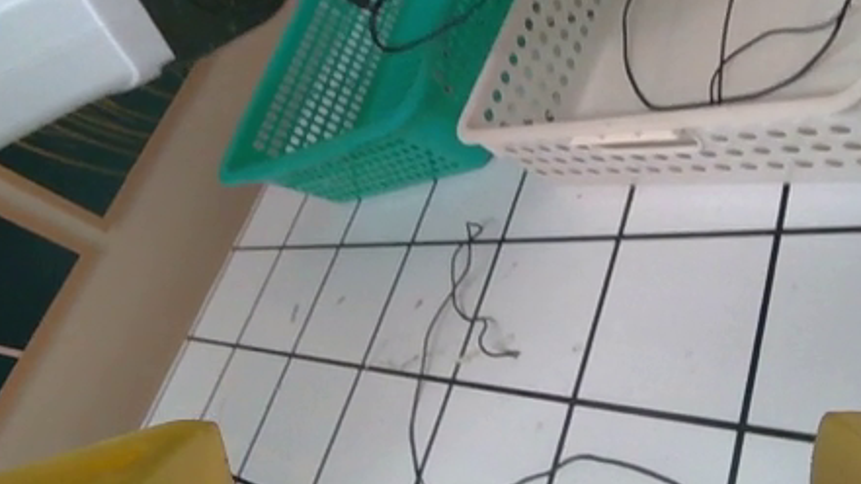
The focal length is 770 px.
Question: whats the distance gripper tips -> the teal basket near (377, 125)
Use cm.
Answer: ~43.2 cm

